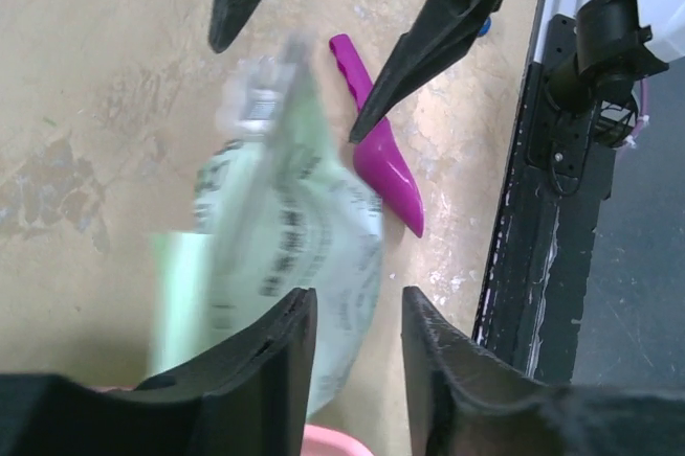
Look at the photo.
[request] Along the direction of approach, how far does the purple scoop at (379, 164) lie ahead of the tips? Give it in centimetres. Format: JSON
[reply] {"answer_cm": 23.9}
